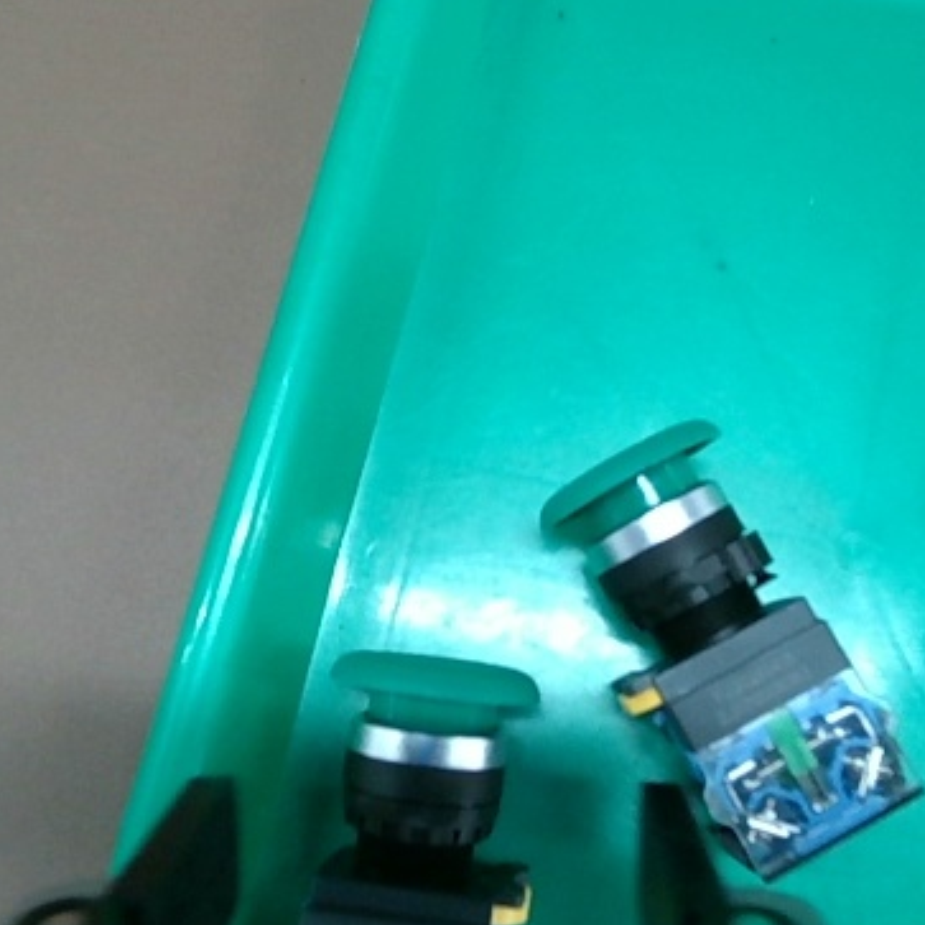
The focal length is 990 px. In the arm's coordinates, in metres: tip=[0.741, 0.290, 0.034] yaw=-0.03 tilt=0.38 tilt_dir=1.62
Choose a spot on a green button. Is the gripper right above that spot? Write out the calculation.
Green button: pixel (414, 862)
Spot straight below the gripper: (448, 824)
Offset right in the image: about -0.006 m
Offset up in the image: about -0.006 m
Image right, in the arm's axes = (cos(yaw), sin(yaw)) = (cos(-0.03), sin(-0.03)) = (1.000, -0.030)
Image up, in the arm's axes = (-sin(yaw), cos(yaw)) = (0.030, 1.000)
Move = offset right * image right + offset up * image up = -0.006 * (1.000, -0.030) + (-0.006) * (0.030, 1.000) = (-0.006, -0.006) m
Goal = tip + move = (0.741, 0.290) + (-0.006, -0.006) = (0.735, 0.284) m
Length of the move = sqrt((-0.006)^2 + (-0.006)^2) = 0.008 m
Lined up (within 0.02 m)? 0.008 < 0.02, so yes
